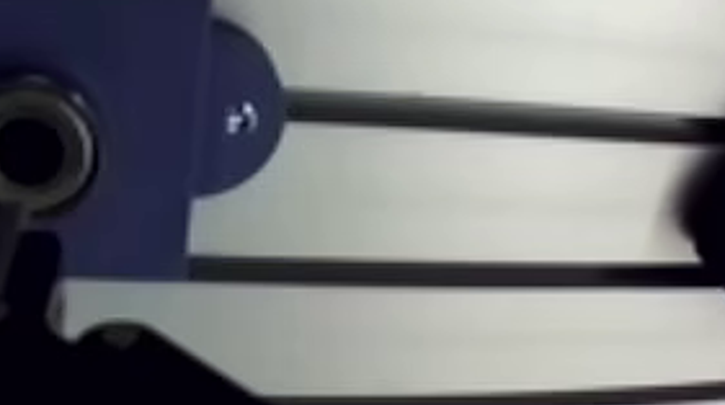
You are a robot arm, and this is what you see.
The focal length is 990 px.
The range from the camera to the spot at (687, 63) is 27 centimeters.
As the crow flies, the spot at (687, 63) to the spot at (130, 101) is 16 centimeters.
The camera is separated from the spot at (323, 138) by 26 centimeters.
